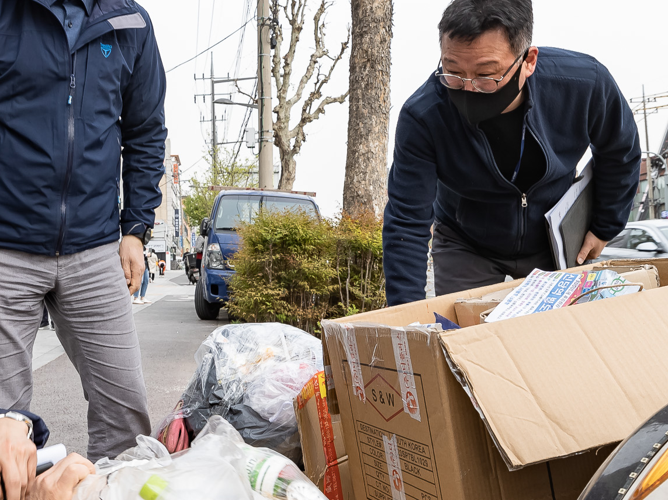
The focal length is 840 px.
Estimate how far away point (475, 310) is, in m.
2.37
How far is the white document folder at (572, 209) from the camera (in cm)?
300.0
